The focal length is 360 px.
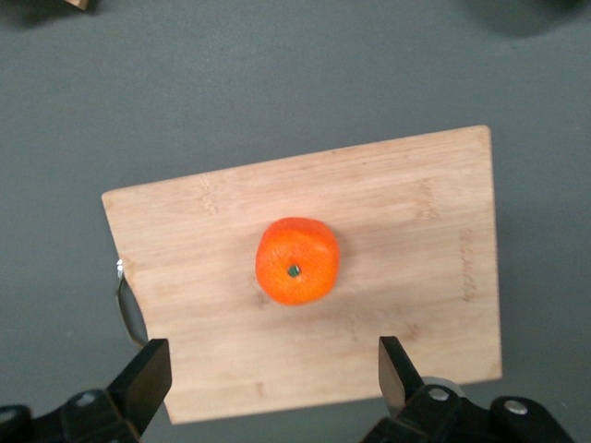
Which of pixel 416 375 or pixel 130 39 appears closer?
pixel 416 375

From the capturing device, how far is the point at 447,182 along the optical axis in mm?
300

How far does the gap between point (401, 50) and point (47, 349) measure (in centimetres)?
43.5

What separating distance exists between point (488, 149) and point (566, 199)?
93mm

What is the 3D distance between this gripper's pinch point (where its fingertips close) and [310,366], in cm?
19.5

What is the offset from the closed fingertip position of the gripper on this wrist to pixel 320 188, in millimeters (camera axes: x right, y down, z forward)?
(29, -93, 139)

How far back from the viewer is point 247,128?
1.006 ft

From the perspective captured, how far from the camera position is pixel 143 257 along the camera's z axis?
319 mm

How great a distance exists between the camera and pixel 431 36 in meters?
0.289

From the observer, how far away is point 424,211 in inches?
12.06

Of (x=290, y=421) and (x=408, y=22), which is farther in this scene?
(x=290, y=421)

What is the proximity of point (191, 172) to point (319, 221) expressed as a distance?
121 mm

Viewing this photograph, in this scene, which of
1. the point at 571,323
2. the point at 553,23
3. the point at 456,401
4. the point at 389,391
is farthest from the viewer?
the point at 571,323

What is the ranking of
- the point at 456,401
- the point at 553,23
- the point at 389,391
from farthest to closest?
1. the point at 553,23
2. the point at 389,391
3. the point at 456,401

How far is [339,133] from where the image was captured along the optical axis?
307 mm

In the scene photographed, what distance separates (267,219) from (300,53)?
0.140 m

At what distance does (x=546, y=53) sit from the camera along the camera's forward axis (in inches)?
11.43

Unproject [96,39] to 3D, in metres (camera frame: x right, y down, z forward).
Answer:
(-0.166, -0.153, 0.292)

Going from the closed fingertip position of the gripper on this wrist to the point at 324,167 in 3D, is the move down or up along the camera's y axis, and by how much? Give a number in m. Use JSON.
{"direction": "up", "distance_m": 0.111}

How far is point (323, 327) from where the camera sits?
13.13 inches

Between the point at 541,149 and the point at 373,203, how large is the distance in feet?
0.506

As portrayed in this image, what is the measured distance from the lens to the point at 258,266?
0.270 metres

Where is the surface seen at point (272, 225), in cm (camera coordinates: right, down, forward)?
(-2.1, 0.0, 29.0)

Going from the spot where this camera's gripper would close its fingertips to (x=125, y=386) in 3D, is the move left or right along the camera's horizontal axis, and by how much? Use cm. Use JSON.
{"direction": "left", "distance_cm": 4.6}

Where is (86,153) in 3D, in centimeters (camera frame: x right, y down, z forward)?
(-18.7, -6.3, 31.3)

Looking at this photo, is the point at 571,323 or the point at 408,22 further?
the point at 571,323

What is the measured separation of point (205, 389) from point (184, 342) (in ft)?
0.179
